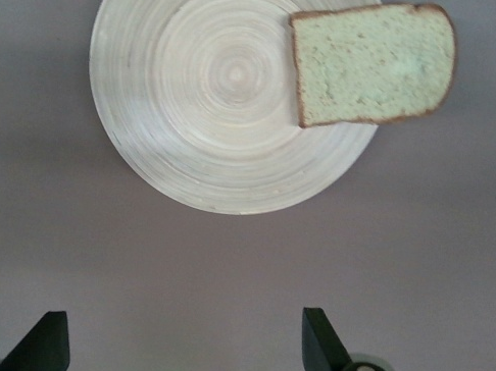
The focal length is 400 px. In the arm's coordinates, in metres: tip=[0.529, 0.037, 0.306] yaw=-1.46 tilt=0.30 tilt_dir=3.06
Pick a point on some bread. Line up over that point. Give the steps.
Bread: pixel (376, 63)
Spot straight below the gripper: (218, 120)
Error right in the picture ≈ 0.150 m
Error up in the picture ≈ 0.068 m
Picture right, in the arm's axes = (cos(yaw), sin(yaw)) = (cos(-1.46), sin(-1.46)) = (0.111, -0.994)
Picture up, in the arm's axes = (-sin(yaw), cos(yaw)) = (0.994, 0.111)
Move = error right * picture right + error up * picture up = 0.150 * (0.111, -0.994) + 0.068 * (0.994, 0.111) = (0.084, -0.142) m
Goal = tip + move = (0.529, 0.037) + (0.084, -0.142) = (0.613, -0.105) m
Distance to move = sqrt(0.084^2 + (-0.142)^2) = 0.165 m
Lined up to begin with (within 0.02 m)? 0.165 >= 0.02, so no
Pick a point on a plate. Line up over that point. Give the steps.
Plate: pixel (192, 70)
Spot straight below the gripper: (218, 120)
Error right in the picture ≈ -0.027 m
Error up in the picture ≈ 0.055 m
Picture right, in the arm's axes = (cos(yaw), sin(yaw)) = (cos(-1.46), sin(-1.46)) = (0.111, -0.994)
Picture up, in the arm's axes = (-sin(yaw), cos(yaw)) = (0.994, 0.111)
Move = error right * picture right + error up * picture up = -0.027 * (0.111, -0.994) + 0.055 * (0.994, 0.111) = (0.052, 0.033) m
Goal = tip + move = (0.529, 0.037) + (0.052, 0.033) = (0.581, 0.070) m
Distance to move = sqrt(0.052^2 + 0.033^2) = 0.062 m
Lined up to begin with (within 0.02 m)? 0.062 >= 0.02, so no
